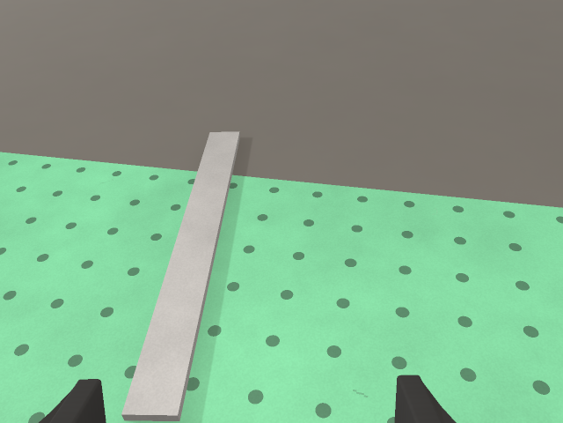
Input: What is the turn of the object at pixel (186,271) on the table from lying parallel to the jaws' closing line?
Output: about 87 deg
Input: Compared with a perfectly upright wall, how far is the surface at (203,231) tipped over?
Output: about 90 deg
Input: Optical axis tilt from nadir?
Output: about 51 deg
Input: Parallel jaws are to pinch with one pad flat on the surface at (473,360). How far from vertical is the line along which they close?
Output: about 0 deg
